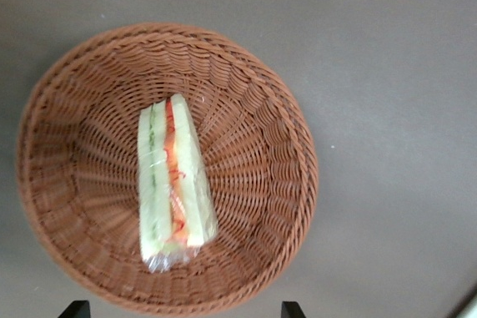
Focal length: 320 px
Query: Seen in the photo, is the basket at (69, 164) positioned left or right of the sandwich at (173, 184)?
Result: left
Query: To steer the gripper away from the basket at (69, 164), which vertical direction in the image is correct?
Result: down
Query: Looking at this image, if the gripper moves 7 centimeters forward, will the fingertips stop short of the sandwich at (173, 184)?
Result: Yes
